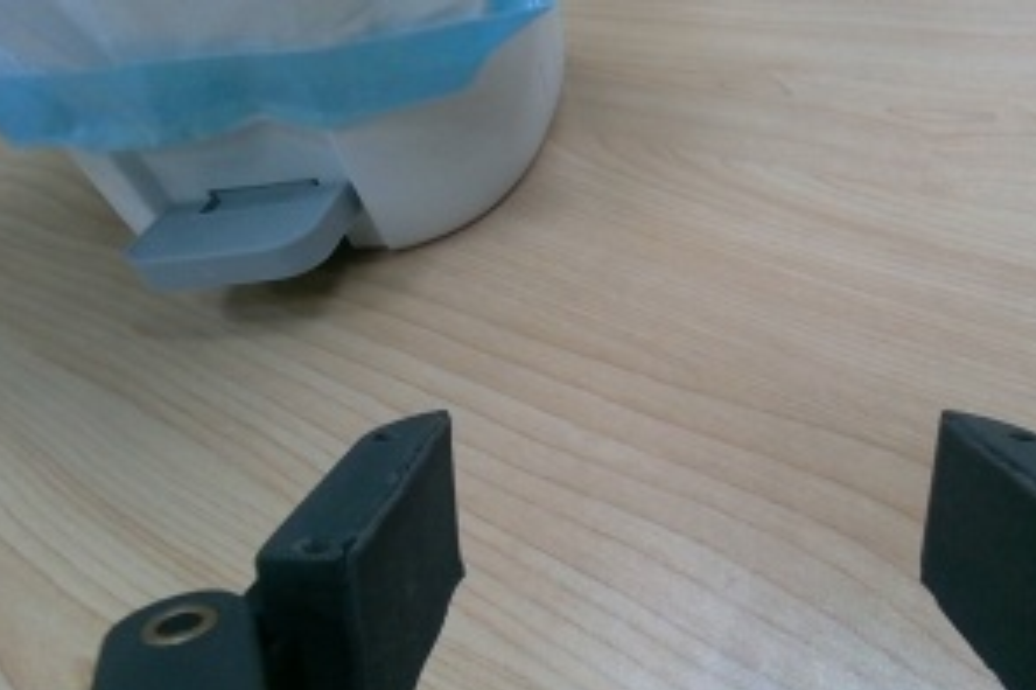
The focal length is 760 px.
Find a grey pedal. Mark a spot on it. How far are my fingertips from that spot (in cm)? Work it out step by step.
Where the fingertips would meet: at (685, 464), depth: about 11.2 cm
Grey pedal: at (236, 229), depth: about 23.2 cm
Ahead = object depth - fingertip depth = 23.2 - 11.2 = 12.0 cm
Right of the fingertips: about -12.8 cm
Down from the fingertips: about -6.5 cm
Total distance = sqrt(ahead^2 + right^2 + down^2) = sqrt(12.0^2 + (-12.8)^2 + (-6.5)^2) = 18.7 cm
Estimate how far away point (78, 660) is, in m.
0.175
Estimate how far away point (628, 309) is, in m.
0.221
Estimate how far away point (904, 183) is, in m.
0.237
